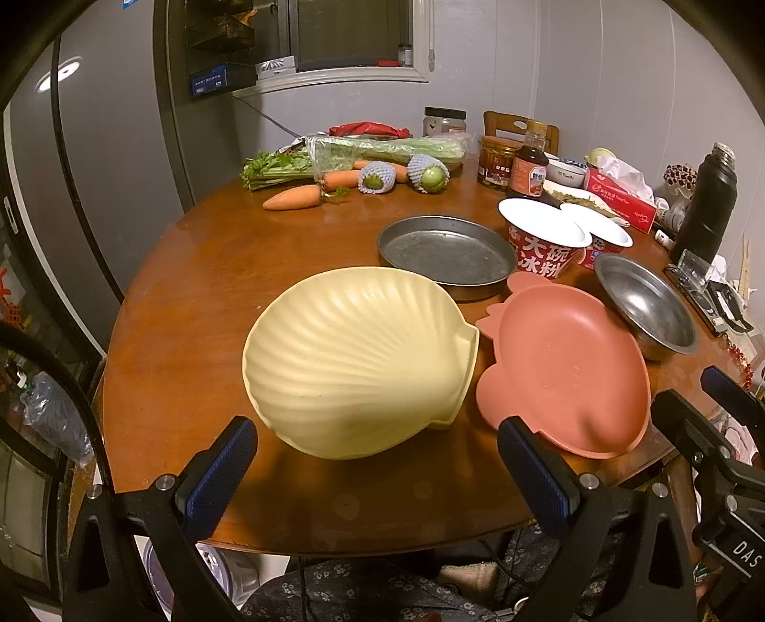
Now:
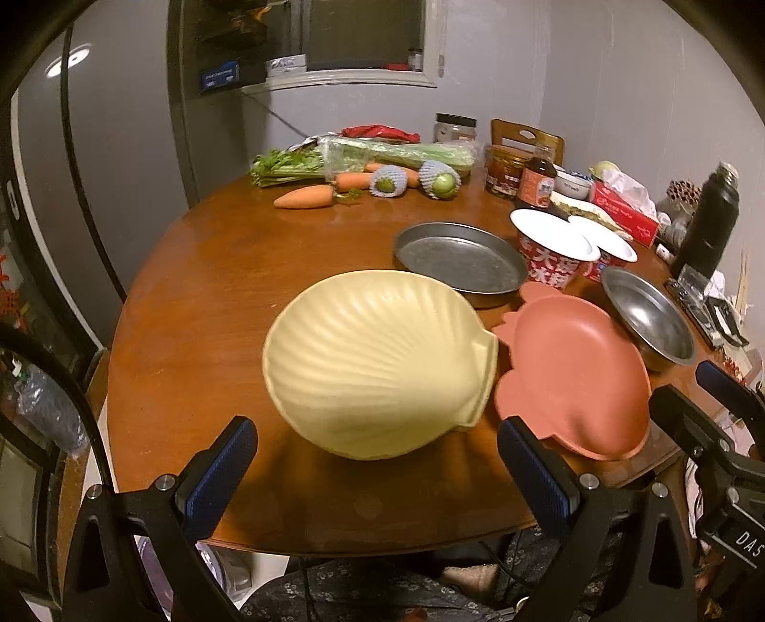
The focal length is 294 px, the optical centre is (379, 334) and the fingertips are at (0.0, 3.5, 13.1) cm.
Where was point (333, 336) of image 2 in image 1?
[313, 335]
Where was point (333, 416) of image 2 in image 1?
[313, 416]
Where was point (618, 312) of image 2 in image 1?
[613, 300]
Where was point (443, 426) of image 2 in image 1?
[422, 424]
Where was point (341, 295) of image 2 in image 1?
[322, 293]
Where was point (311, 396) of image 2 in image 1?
[291, 396]
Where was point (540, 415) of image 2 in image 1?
[533, 411]
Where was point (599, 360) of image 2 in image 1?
[595, 352]
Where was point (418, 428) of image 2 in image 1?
[399, 427]
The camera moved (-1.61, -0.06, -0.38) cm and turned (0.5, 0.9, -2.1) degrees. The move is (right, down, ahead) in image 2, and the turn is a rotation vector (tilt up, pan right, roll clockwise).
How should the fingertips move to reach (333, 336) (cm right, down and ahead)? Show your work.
Same point in image 1: (313, 335)
Lens distortion: small
Without the rotation = (313, 335) rotated by (-0.5, -0.9, 2.1) degrees = (308, 335)
Disparity in x = 308 - 333 = -25 px
Pixels from centre = 308 - 379 = -71 px
Depth = (focal length * move right - pixels from centre * move ahead) / disparity = (294 * (-1.61) - (-71) * (-0.38)) / (-25) = (-473.34 - 26.98) / (-25) = -500.32 / (-25) = 20.0 cm
Right of the camera = (x - centre x) * depth / focal length = (333 - 379) * 20.0 / 294 = -3.1 cm
Down from the camera = (y - centre y) * depth / focal length = (336 - 334) * 20.0 / 294 = 0.1 cm
Offset = (right, down, depth) - fingertips = (-3.1, 0.1, 20.0) - (0.0, 3.5, 13.1) = (-3.1, -3.4, 6.9) cm
Is that point where the fingertips would close? no
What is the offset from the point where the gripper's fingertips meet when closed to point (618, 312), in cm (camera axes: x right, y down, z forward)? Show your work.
Same point in image 1: (613, 300)
Lens distortion: too large to triangulate
Depth by eye: about 19.2 cm
Right of the camera: about 20.7 cm
Down from the camera: about -1.9 cm
Offset = (right, down, depth) - fingertips = (20.7, -1.9, 19.2) - (0.0, 3.5, 13.1) = (20.7, -5.4, 6.1) cm
Is that point where the fingertips would close? no
